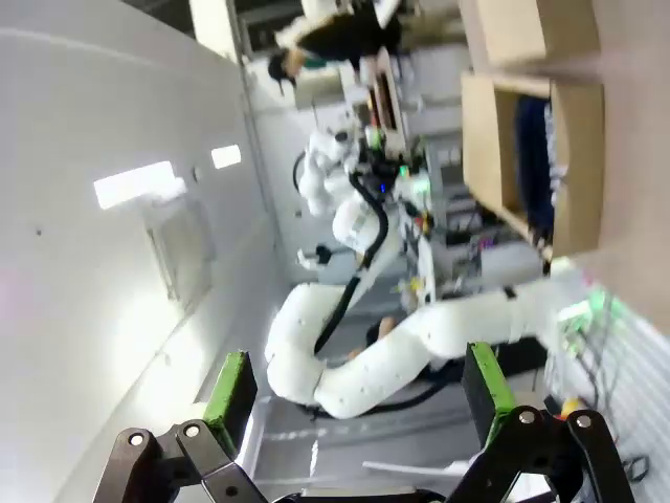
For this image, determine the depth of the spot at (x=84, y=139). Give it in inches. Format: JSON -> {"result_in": 72.0}
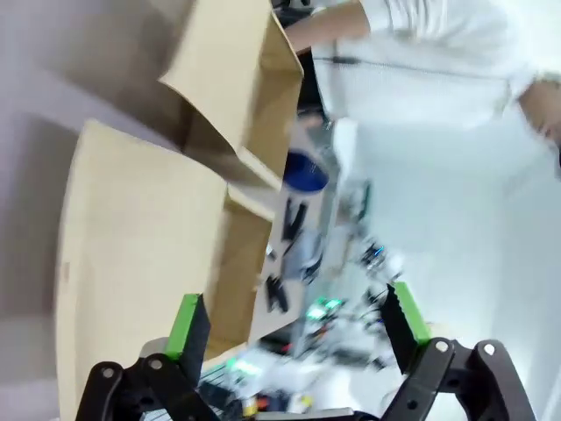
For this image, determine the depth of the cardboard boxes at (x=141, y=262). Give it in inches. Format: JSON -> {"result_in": 10.1}
